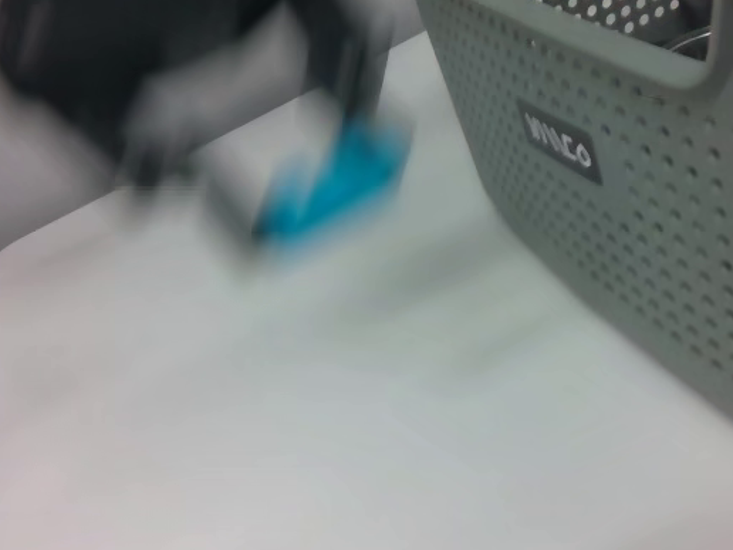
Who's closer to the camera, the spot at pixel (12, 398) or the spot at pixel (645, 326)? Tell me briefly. The spot at pixel (645, 326) is nearer the lens.
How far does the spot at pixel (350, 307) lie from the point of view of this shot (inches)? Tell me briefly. Roughly 17.9 inches from the viewpoint.
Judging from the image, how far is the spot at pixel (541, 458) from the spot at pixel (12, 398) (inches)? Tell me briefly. They're about 12.8 inches apart.
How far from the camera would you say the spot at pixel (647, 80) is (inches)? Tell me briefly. Looks like 9.1 inches.
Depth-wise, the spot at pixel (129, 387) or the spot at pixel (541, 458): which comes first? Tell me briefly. That's the spot at pixel (541, 458).
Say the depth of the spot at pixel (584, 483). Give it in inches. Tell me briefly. Approximately 12.5 inches.
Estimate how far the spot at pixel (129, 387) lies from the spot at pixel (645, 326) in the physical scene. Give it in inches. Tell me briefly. Roughly 11.0 inches.
